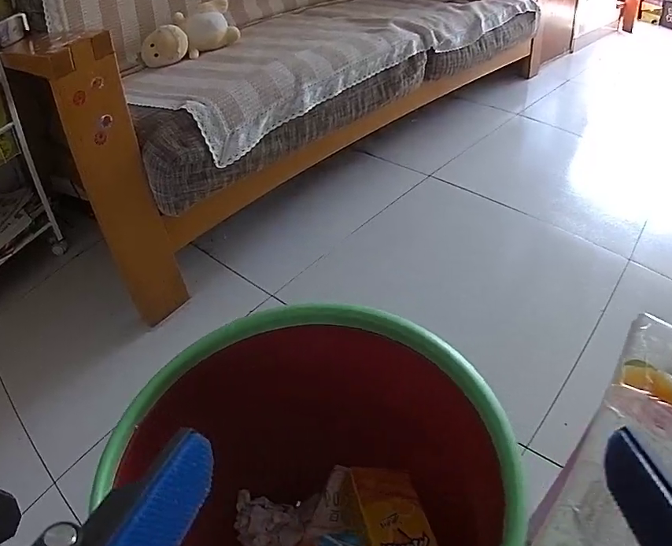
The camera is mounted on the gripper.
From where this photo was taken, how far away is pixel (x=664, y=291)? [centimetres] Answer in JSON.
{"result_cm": 91.3}

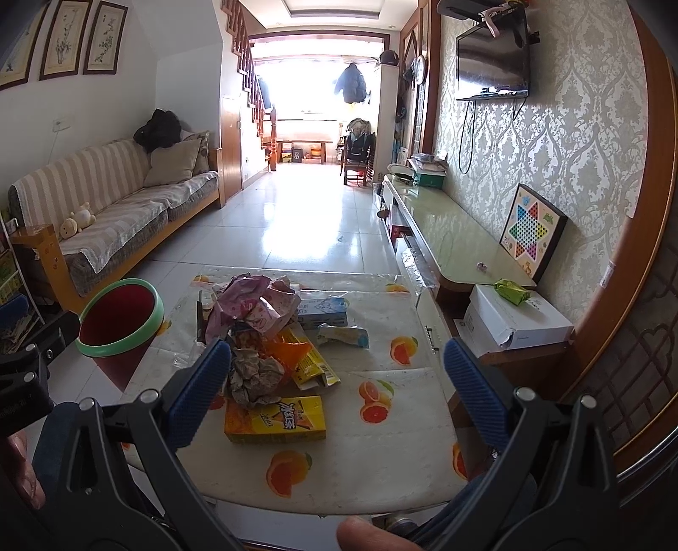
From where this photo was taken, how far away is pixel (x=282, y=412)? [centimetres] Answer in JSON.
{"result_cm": 29.2}

